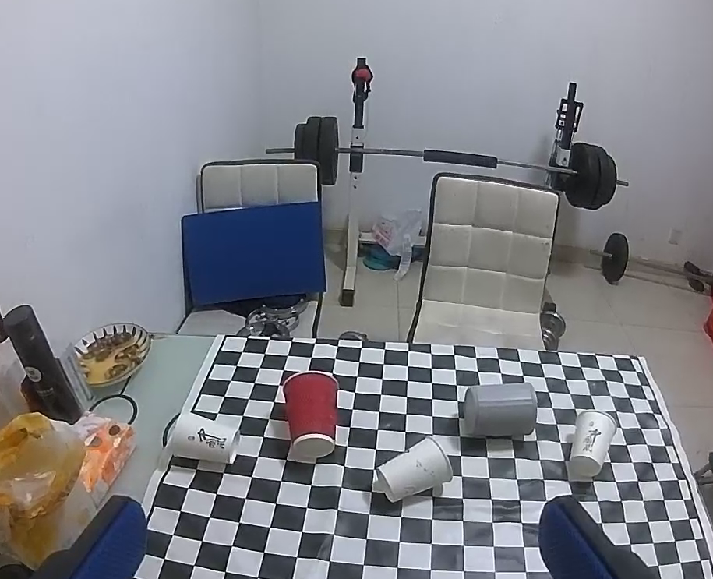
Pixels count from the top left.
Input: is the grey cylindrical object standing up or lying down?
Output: it's lying on its side.
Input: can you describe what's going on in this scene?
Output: a table with a black and white checkered cover has several cups and a grey cylindrical object on it, with a dish and some bags off to the left. behind it are two pale padded chairs, one with a blue board leaning on it. weightlifting gear stands near the back wall, and two blue gripper fingers show at the bottom edge.
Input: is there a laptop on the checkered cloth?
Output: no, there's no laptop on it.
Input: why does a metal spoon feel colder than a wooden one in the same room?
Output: metal conducts heat away from your hand faster than wood does.
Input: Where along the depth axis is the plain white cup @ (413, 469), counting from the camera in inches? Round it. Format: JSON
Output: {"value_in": 24}
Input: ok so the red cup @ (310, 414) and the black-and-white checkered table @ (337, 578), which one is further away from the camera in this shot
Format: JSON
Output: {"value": "red cup"}
